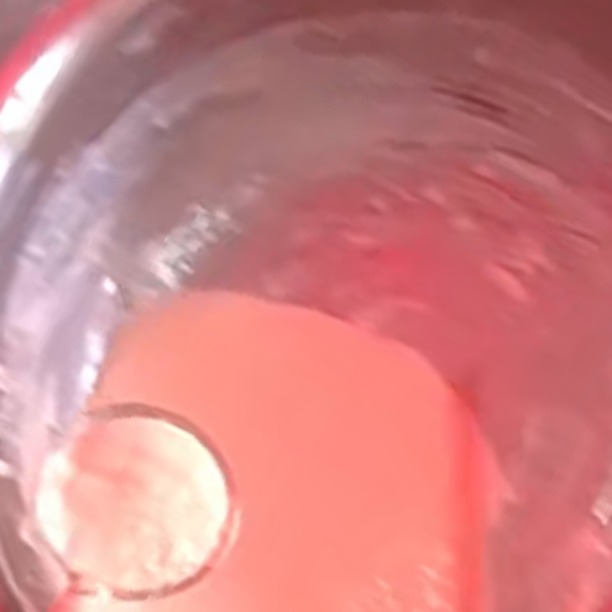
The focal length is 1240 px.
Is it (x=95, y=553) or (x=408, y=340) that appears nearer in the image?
(x=95, y=553)

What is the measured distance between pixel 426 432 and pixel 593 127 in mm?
213

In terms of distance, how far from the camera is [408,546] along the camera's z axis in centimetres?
74.5

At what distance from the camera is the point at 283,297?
79.6cm

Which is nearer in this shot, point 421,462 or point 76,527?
point 76,527

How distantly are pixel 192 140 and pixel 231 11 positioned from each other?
93 millimetres

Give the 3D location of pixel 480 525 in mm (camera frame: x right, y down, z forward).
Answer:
(106, 133, 744)

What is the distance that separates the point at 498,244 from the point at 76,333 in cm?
26.7

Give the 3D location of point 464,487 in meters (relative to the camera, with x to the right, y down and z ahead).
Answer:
(0.097, 0.111, 0.752)

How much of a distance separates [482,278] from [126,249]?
223 mm

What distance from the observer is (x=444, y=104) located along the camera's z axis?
0.802m

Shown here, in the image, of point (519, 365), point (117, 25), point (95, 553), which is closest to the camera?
point (95, 553)

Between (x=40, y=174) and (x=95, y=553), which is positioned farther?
(x=40, y=174)

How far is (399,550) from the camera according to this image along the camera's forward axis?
29.32 inches

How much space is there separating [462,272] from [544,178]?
77 mm

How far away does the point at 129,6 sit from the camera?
27.30 inches

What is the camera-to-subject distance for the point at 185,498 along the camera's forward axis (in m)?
0.580

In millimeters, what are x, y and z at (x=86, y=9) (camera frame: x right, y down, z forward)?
(-119, -159, 697)

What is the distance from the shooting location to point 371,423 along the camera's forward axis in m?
0.774

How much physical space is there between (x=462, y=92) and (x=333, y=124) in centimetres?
8.3

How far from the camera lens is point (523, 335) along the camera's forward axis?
76.9cm

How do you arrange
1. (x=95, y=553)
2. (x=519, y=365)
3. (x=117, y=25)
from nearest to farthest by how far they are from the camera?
1. (x=95, y=553)
2. (x=117, y=25)
3. (x=519, y=365)

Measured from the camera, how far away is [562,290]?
2.529 ft
